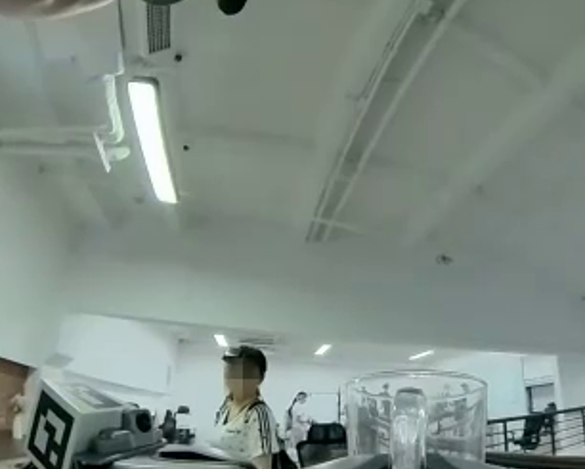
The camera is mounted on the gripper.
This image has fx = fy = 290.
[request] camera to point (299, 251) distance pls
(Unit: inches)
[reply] ~149.0 in.
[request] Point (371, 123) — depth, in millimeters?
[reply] ~2378 mm.
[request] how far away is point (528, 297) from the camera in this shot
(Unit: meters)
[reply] ~3.552 m.
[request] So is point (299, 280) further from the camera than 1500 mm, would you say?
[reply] Yep.
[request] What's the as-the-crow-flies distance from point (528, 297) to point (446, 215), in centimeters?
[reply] ~230.1 cm.
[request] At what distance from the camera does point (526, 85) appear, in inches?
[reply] ~70.3 in.
